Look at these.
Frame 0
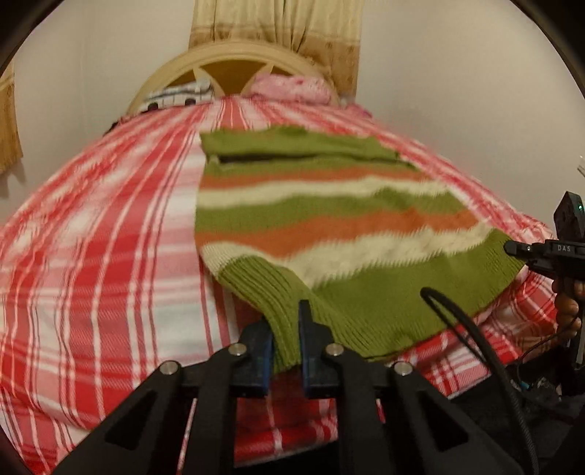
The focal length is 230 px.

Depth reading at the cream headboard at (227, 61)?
1.28 meters, roughly.

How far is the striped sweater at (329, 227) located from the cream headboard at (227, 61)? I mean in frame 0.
About 1.91 meters, straight-line.

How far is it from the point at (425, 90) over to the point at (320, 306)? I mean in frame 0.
Roughly 2.14 meters in a straight line.

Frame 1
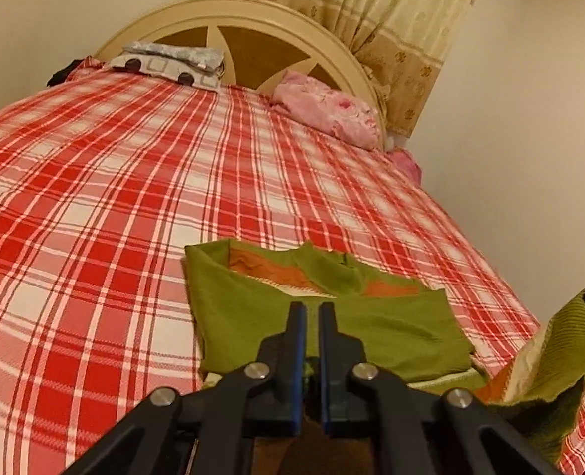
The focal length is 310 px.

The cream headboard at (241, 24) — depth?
Estimated at 1.37 meters.

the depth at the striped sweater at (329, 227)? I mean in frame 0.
Estimated at 0.22 meters.

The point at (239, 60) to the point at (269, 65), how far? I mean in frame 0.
The distance is about 0.25 meters.

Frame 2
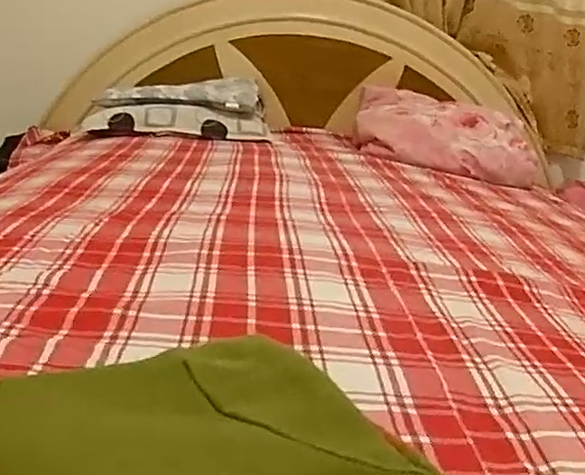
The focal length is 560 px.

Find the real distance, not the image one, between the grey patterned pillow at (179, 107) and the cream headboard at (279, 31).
Roughly 0.51 meters.

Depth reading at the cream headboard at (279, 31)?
1.88 meters, roughly.

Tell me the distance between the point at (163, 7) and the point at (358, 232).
Around 1.46 meters.

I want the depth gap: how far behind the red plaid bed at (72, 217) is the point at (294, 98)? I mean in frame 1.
Roughly 1.02 meters farther from the camera.

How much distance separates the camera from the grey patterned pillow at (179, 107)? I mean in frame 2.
About 1.65 meters.

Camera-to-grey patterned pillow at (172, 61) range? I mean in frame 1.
It's roughly 1.18 meters from the lens.

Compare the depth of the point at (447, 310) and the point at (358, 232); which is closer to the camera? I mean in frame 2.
The point at (447, 310).

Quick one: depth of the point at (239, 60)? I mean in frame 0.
1.30 meters from the camera.

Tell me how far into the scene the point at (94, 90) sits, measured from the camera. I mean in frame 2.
The point at (94, 90) sits about 1.89 meters away.

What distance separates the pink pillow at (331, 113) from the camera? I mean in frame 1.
Approximately 1.36 meters.

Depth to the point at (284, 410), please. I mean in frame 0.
0.13 meters or so.

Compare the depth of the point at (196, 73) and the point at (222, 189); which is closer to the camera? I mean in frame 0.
The closer one is the point at (222, 189).

